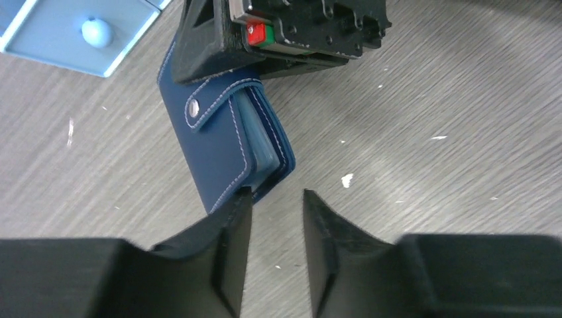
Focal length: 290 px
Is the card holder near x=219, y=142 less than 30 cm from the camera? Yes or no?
Yes
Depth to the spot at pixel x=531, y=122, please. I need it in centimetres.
About 17.5 cm
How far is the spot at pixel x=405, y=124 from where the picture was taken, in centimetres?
About 19.1 cm
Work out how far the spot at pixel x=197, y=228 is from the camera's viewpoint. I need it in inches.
About 3.6 in
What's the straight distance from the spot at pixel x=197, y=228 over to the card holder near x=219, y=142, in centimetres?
About 5.7 cm
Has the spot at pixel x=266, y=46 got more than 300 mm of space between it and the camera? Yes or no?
No
